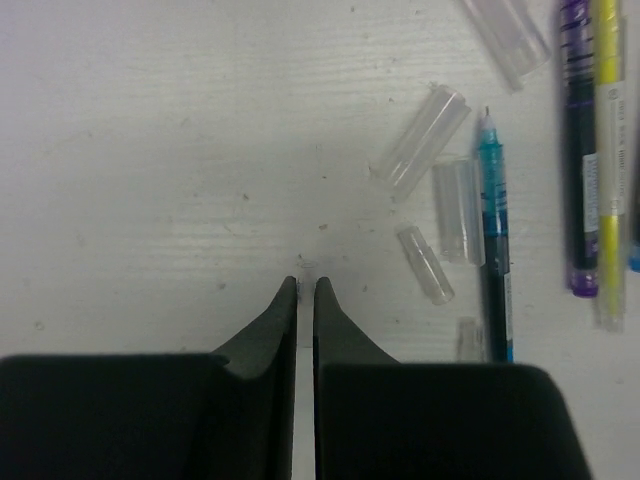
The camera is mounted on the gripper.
The surface at (17, 400) appears at a camera distance of three centimetres.
Taking depth into account, the surface at (55, 33) and the surface at (192, 26) are five centimetres apart.
The surface at (490, 54) appears at a camera distance of fourteen centimetres.
Relative to the camera, the surface at (55, 33) sits at a depth of fourteen centimetres.
The image puts the surface at (192, 26) at a depth of fourteen centimetres.
Looking through the camera, the surface at (118, 176) is about sixteen centimetres away.
The camera is separated from the surface at (38, 140) by fifteen centimetres.
